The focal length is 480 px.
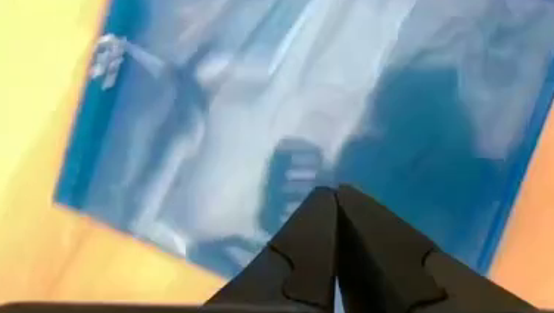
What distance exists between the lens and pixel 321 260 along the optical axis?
0.07 meters

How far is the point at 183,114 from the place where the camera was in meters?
0.20

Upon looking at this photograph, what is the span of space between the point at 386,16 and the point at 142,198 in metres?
0.13

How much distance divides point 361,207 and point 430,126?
0.10m

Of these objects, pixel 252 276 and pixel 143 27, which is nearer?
pixel 252 276

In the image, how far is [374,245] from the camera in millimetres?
75

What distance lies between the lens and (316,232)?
0.260 feet

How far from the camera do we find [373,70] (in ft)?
0.61

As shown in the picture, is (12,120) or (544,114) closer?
(544,114)

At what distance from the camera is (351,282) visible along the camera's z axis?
0.09 metres

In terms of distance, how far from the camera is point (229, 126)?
0.659ft

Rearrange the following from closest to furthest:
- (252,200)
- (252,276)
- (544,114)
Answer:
(252,276) → (544,114) → (252,200)

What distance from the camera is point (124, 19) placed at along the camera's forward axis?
0.680 ft

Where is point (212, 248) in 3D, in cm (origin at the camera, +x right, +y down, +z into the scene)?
(-2.8, 3.9, 20.7)

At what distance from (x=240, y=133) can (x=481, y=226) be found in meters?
0.10

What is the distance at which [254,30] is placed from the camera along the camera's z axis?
0.20 metres

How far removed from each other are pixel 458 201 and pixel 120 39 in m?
0.16

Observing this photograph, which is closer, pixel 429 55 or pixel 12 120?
pixel 429 55

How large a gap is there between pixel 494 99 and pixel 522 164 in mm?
26

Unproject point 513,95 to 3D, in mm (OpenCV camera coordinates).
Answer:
(88, -23, 176)

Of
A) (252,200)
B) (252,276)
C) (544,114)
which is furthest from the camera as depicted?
(252,200)

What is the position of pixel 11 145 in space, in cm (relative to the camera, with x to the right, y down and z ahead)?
(-12.8, -0.5, 22.7)

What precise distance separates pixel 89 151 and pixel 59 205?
3.1 cm
